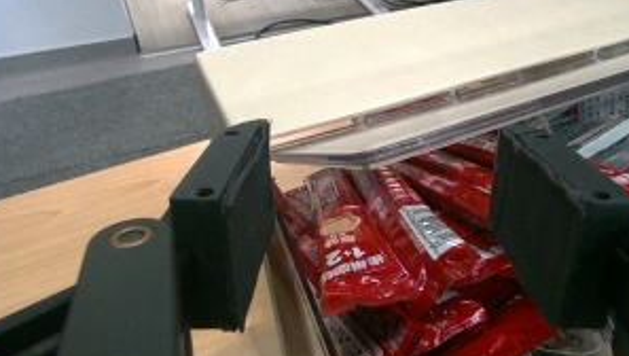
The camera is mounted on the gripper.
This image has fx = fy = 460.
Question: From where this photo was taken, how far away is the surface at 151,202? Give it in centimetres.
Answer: 46.3

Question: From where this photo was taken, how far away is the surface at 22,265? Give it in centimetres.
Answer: 41.4

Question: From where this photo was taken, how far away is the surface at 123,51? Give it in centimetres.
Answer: 172.8

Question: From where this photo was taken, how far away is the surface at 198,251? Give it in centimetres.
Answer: 8.0

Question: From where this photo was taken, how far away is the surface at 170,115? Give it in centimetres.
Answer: 149.6

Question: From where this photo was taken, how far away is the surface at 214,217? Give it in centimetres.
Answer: 7.7

